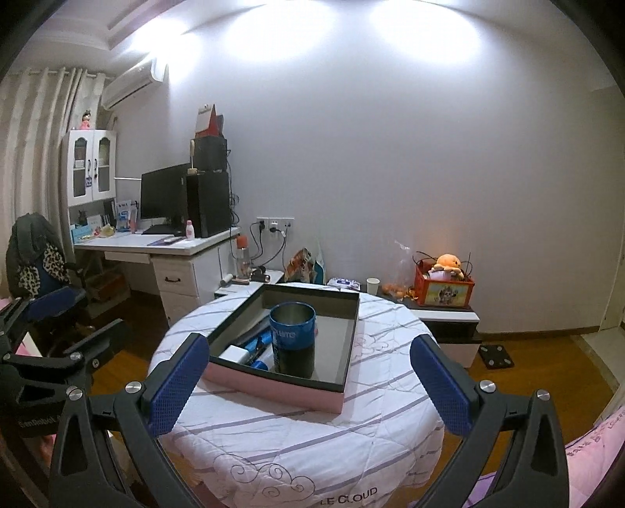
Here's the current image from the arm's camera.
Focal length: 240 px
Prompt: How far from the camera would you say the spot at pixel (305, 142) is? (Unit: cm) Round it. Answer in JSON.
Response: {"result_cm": 130}

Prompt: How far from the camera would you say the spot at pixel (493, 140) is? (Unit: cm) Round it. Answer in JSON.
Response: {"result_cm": 101}

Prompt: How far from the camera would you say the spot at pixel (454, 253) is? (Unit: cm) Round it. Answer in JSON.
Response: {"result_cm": 129}

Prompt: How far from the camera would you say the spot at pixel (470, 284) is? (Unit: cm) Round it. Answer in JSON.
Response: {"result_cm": 112}

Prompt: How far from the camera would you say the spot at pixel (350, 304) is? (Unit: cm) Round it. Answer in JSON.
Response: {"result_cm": 54}

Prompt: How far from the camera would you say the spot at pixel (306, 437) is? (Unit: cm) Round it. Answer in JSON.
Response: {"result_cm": 25}

